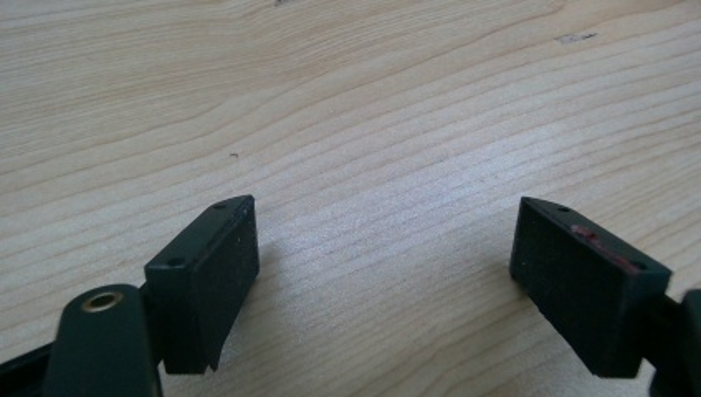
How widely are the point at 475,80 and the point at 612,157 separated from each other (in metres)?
0.057

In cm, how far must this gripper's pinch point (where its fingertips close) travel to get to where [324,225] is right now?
1.8

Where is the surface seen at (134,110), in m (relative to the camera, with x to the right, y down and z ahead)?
(-0.082, -0.034, 0.136)

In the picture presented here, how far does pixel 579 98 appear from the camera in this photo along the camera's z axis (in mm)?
138

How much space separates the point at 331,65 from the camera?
147 mm

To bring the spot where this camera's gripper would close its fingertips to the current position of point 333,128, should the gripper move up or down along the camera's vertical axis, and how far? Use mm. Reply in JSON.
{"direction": "up", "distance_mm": 33}

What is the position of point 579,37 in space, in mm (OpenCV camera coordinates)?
(99, -70, 155)

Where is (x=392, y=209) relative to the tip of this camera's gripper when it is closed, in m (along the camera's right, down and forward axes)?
(0.004, -0.004, 0.003)

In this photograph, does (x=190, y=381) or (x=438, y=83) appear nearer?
(x=190, y=381)

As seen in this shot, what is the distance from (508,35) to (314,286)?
135 mm

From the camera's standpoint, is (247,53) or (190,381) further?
(247,53)

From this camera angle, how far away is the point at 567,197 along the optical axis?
0.388 feet

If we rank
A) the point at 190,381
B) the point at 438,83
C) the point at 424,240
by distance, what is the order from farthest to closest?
the point at 438,83
the point at 424,240
the point at 190,381

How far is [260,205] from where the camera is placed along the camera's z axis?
11.7cm

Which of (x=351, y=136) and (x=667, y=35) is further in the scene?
(x=667, y=35)

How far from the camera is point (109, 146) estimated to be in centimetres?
12.8

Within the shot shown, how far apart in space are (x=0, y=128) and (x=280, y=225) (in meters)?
0.113

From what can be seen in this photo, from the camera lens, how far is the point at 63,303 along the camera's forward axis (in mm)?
103

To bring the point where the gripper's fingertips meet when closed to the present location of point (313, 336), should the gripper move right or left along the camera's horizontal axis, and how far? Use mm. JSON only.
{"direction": "left", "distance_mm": 20}

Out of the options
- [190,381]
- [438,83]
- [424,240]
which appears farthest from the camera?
[438,83]

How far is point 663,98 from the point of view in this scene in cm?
13.8

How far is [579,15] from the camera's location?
0.529 feet

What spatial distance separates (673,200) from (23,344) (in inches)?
7.86

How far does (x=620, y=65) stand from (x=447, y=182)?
97 mm

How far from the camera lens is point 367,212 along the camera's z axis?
116 millimetres

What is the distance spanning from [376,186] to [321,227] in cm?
2.3

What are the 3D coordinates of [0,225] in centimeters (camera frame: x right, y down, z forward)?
(-11.1, 0.9, 11.3)
